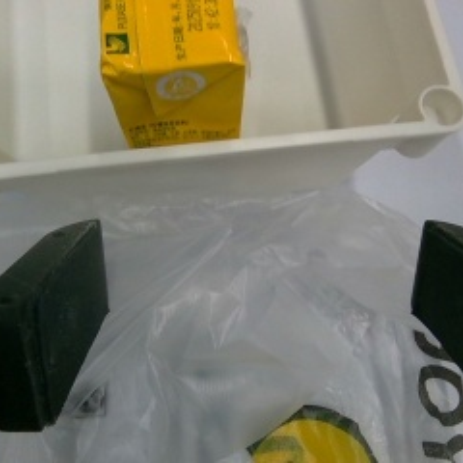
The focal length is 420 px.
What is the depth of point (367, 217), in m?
0.155
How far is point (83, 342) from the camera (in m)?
0.084
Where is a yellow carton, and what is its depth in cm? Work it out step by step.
Position in the image: (172, 66)
Edge pixels: (101, 74), (243, 70)
Size in pixels = sqrt((243 - 101)^2 + (74 - 70)^2) = 142 px
Actual size ≈ 3.9 cm
Distance from the camera = focal length * actual size / size in pixels = 420 * 3.9 / 142 = 11.5 cm
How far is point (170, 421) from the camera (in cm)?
18.6
